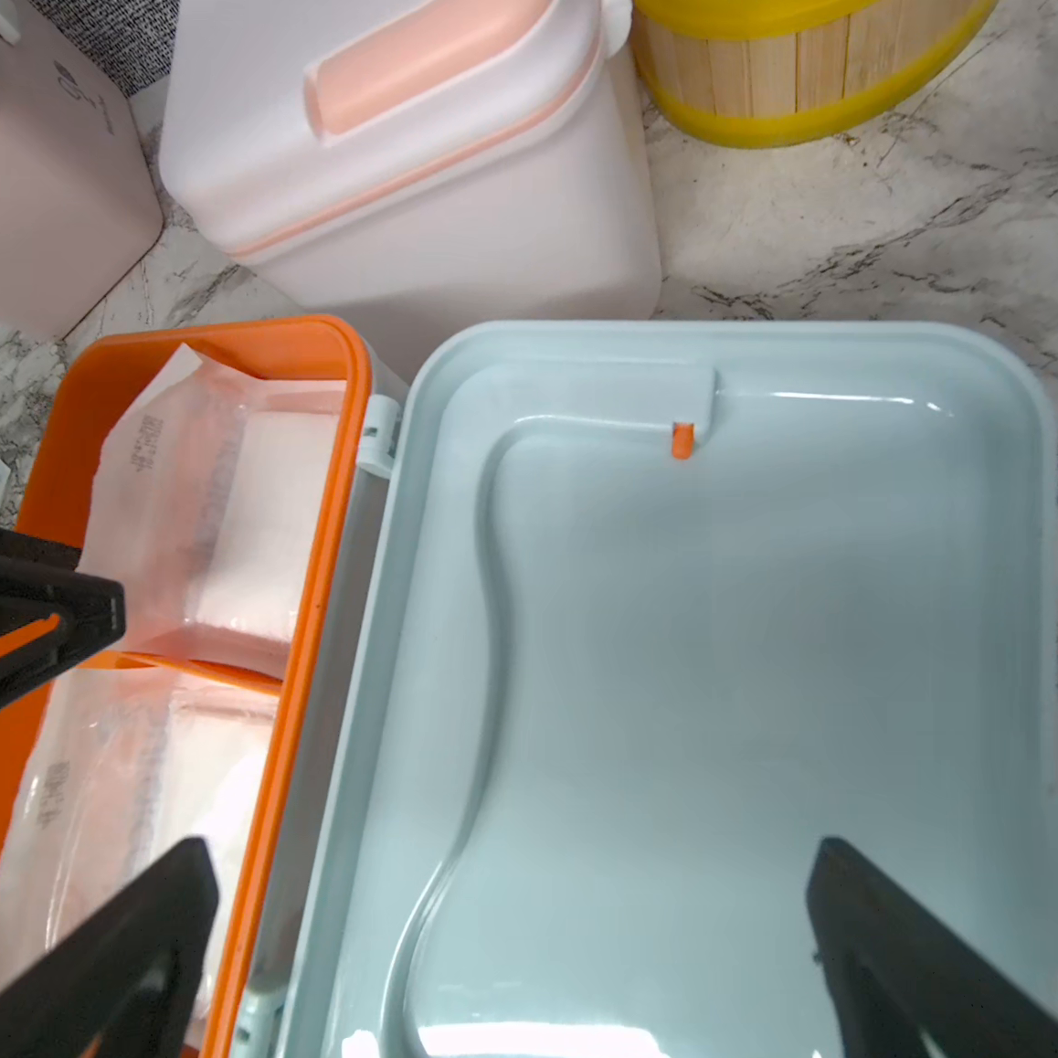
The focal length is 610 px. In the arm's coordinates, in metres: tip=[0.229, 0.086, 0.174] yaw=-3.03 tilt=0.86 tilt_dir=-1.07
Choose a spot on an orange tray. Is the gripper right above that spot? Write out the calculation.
Orange tray: at (308, 348)
Spot straight below the gripper: (632, 828)
Offset right in the image ≈ -0.094 m
Offset up in the image ≈ 0.135 m
Image right, in the arm's axes = (cos(yaw), sin(yaw)) = (cos(-3.03), sin(-3.03)) = (-0.994, -0.111)
Image up, in the arm's axes = (-sin(yaw), cos(yaw)) = (0.111, -0.994)
Move = offset right × image right + offset up × image up = -0.094 × (-0.994, -0.111) + 0.135 × (0.111, -0.994) = (0.108, -0.124) m
Target = tip + move = (0.229, 0.086) + (0.108, -0.124) = (0.337, -0.038) m
Length of the move = √(0.108² + (-0.124)²) = 0.164 m
Lined up (within 0.02 m)? 0.164 ≥ 0.02, so no
